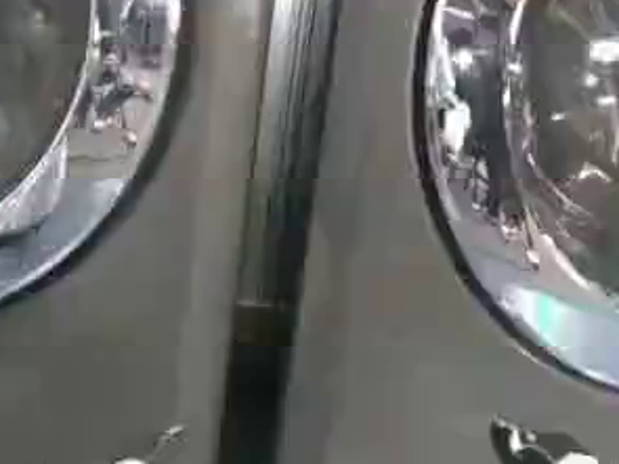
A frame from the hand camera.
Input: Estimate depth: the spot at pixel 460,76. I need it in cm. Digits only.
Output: 61.9
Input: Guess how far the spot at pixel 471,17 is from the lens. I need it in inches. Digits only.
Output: 24.1
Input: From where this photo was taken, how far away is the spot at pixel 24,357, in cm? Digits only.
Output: 67.3
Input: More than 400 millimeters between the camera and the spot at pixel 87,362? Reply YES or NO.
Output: YES
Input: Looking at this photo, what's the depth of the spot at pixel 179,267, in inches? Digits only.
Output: 26.4
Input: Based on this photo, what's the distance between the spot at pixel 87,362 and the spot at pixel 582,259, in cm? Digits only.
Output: 49.1
